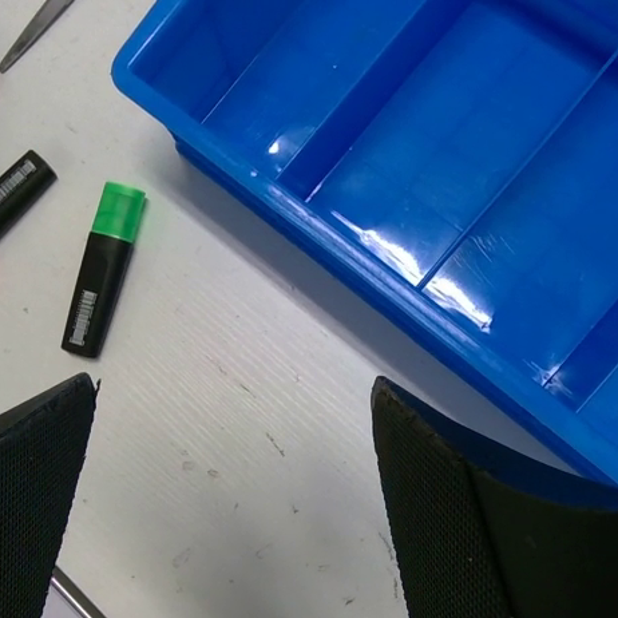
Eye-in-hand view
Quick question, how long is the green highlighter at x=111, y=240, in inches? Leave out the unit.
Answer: 4.1
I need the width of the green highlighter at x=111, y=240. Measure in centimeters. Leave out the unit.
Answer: 2.5
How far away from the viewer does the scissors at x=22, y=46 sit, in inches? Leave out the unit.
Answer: 13.7
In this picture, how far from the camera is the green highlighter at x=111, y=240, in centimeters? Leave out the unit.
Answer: 30.9
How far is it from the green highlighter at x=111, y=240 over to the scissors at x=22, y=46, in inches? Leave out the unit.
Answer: 6.3
